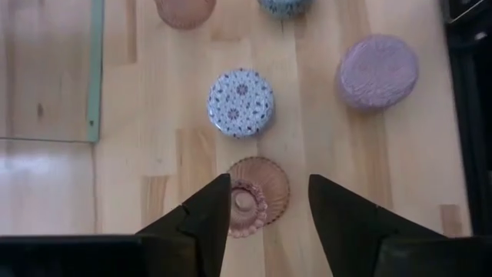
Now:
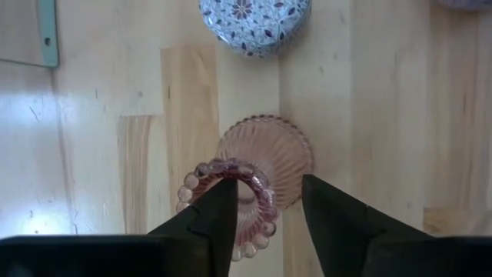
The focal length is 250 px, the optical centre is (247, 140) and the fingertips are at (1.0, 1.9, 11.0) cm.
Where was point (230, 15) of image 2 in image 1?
[226, 117]
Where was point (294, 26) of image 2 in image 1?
[264, 124]
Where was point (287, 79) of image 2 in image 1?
[263, 152]
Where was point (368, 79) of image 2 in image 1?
[315, 151]
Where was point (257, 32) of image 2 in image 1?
[243, 127]
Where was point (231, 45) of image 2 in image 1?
[226, 134]
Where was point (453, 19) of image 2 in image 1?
[362, 118]
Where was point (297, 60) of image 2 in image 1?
[269, 139]
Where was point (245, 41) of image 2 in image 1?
[235, 132]
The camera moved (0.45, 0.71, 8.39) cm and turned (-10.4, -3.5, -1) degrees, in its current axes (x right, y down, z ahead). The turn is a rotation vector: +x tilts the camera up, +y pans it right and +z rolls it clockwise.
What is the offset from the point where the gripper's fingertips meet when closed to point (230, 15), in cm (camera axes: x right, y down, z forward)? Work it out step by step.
Match in image 1: (226, 117)
Lens distortion: small
With the camera's turn undone = (226, 117) rotated by (10.4, 3.5, 1) degrees = (242, 70)
Parallax in y = 70 - 15 = 55 px
Pixels from centre = 70 - 140 = -70 px
Depth = (focal length * move down - pixels from centre * move ahead) / parallax = (250 * 0.71 - (-70) * 8.39) / 55 = (177.5 - (-587.3)) / 55 = 764.8 / 55 = 13.9 cm
Right of the camera = (x - centre x) * depth / focal length = (230 - 247) * 13.9 / 250 = -0.9 cm
Down from the camera = (y - centre y) * depth / focal length = (15 - 140) * 13.9 / 250 = -7.0 cm
Offset = (right, down, depth) - fingertips = (-0.9, -7.0, 13.9) - (1.0, 1.9, 11.0) = (-1.9, -8.9, 2.9) cm
Between the fingers? no
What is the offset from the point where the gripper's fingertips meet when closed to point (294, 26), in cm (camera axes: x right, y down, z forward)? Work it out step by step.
Match in image 1: (264, 124)
Lens distortion: small
With the camera's turn undone = (264, 124) rotated by (10.4, 3.5, 1) degrees = (281, 78)
Parallax in y = 78 - 26 = 52 px
Pixels from centre = 78 - 140 = -62 px
Depth = (focal length * move down - pixels from centre * move ahead) / parallax = (250 * 0.71 - (-62) * 8.39) / 52 = (177.5 - (-520.18)) / 52 = 697.68 / 52 = 13.4 cm
Right of the camera = (x - centre x) * depth / focal length = (294 - 247) * 13.4 / 250 = 2.5 cm
Down from the camera = (y - centre y) * depth / focal length = (26 - 140) * 13.4 / 250 = -6.1 cm
Offset = (right, down, depth) - fingertips = (2.5, -6.1, 13.4) - (1.0, 1.9, 11.0) = (1.5, -8.0, 2.4) cm
Between the fingers? no
